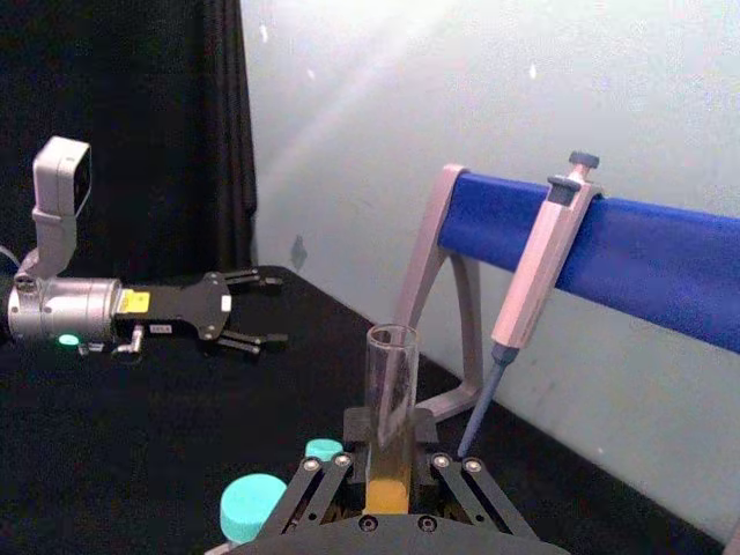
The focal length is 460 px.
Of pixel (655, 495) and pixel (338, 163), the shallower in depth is pixel (655, 495).
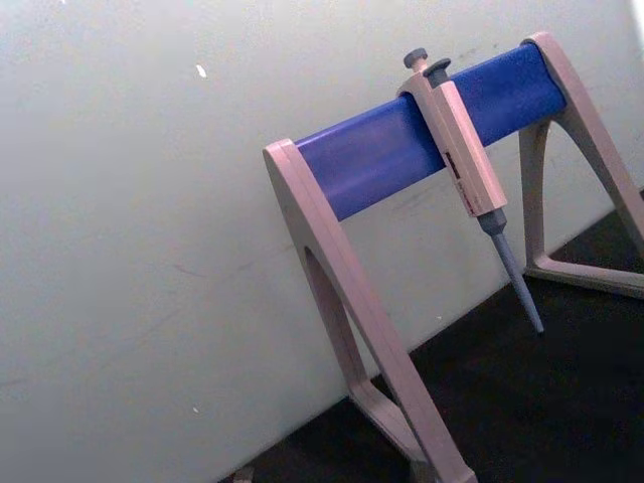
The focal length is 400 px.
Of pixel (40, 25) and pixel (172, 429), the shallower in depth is pixel (40, 25).
